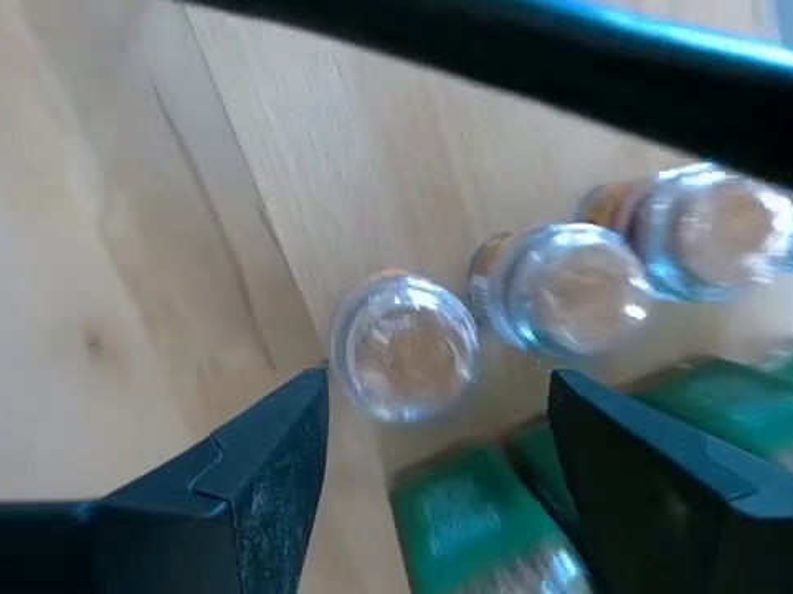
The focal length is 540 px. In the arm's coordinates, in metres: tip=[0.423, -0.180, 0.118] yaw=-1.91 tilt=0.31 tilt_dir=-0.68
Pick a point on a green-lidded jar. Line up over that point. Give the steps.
Green-lidded jar: at (483, 538)
Going straight down, the gripper lands at: (421, 365)
Gap right in the image ≈ 0.015 m
Gap up in the image ≈ -0.042 m
Image right, in the arm's axes = (cos(yaw), sin(yaw)) = (cos(-1.91), sin(-1.91)) = (-0.333, -0.943)
Image up, in the arm's axes = (-sin(yaw), cos(yaw)) = (0.943, -0.333)
Move = gap right × image right + gap up × image up = 0.015 × (-0.333, -0.943) + (-0.042) × (0.943, -0.333) = (-0.045, 0.000) m
Goal = tip + move = (0.423, -0.180) + (-0.045, 0.000) = (0.378, -0.180) m
Length of the move = √((-0.045)² + 0.000²) = 0.045 m
Lined up before the move (within 0.02 m)? 0.045 ≥ 0.02, so no
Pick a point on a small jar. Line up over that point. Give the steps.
Small jar: at (559, 289)
Going straight down, the gripper lands at: (421, 365)
Gap right in the image ≈ 0.036 m
Gap up in the image ≈ 0.019 m
Image right, in the arm's axes = (cos(yaw), sin(yaw)) = (cos(-1.91), sin(-1.91)) = (-0.333, -0.943)
Image up, in the arm's axes = (-sin(yaw), cos(yaw)) = (0.943, -0.333)
Move = gap right × image right + gap up × image up = 0.036 × (-0.333, -0.943) + 0.019 × (0.943, -0.333) = (0.006, -0.040) m
Goal = tip + move = (0.423, -0.180) + (0.006, -0.040) = (0.429, -0.220) m
Length of the move = √(0.006² + (-0.040)²) = 0.040 m
Lined up before the move (within 0.02 m)? 0.040 ≥ 0.02, so no
